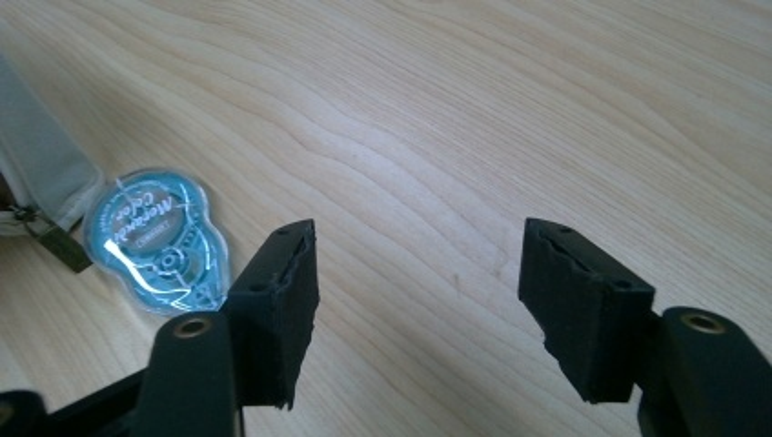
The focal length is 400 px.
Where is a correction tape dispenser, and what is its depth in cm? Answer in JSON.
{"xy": [153, 241], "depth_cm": 16.1}
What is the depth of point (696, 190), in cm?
17.5
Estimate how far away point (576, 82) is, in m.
0.205
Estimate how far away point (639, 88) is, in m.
0.201
